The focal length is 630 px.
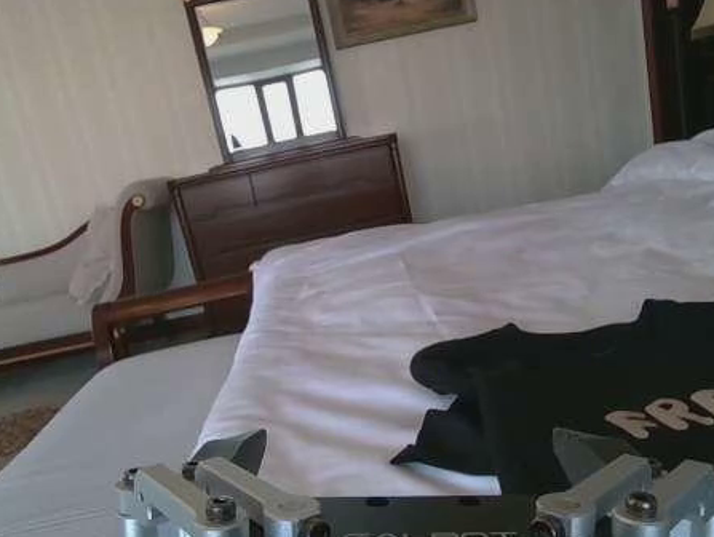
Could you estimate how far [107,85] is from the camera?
349.0cm

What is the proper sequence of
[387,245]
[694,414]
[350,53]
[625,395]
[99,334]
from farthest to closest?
[350,53]
[99,334]
[387,245]
[625,395]
[694,414]

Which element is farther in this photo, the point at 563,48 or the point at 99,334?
the point at 563,48

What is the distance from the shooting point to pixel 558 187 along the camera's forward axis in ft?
12.186

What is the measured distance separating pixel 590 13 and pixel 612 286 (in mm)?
3227

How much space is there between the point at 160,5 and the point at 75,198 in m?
1.147

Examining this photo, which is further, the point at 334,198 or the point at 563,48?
the point at 563,48

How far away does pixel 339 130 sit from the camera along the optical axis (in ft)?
11.605

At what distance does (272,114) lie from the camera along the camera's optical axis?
11.604 feet

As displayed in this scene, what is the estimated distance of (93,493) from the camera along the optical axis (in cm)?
94.7

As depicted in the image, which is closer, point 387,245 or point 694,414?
point 694,414

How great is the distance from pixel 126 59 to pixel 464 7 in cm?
185.1

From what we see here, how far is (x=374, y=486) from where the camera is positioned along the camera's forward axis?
479 millimetres

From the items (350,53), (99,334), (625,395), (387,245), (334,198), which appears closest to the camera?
(625,395)

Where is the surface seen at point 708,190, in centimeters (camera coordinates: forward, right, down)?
(128.8, 73.0, -16.1)

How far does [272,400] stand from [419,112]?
10.182 ft

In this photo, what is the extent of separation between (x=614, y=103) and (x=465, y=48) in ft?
3.038

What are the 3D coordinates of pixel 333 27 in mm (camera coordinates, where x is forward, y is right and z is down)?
(3485, -127, -1302)

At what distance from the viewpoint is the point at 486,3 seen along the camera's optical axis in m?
3.517

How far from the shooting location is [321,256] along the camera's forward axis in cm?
149.8

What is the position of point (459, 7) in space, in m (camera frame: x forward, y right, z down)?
(3.503, 0.564, -1.431)

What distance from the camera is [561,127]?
365.3 cm

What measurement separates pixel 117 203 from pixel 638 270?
100.14 inches
